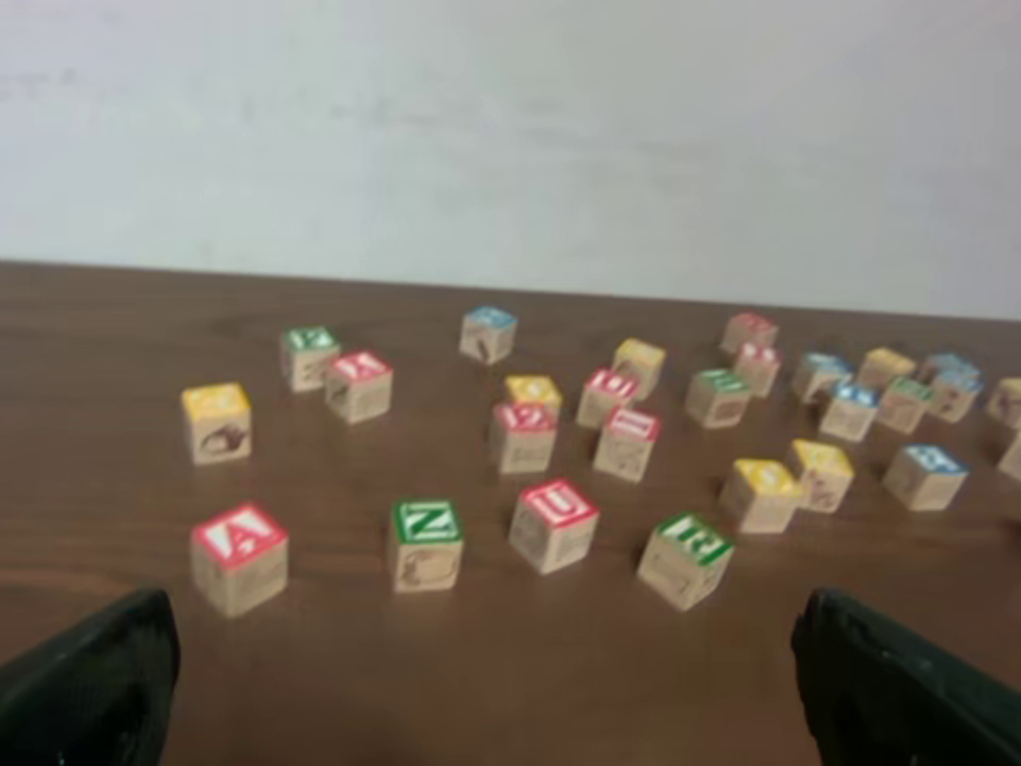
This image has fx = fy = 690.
What width must the gripper clear to close on the cube at (685, 556), in centimetres?
3.8
Measure the width of the block at (237, 545) from the image. Give it in centimetres.
4.5
In the actual world, the cube at (685, 556) is how far from the block at (237, 545), in centimetres?
20.2
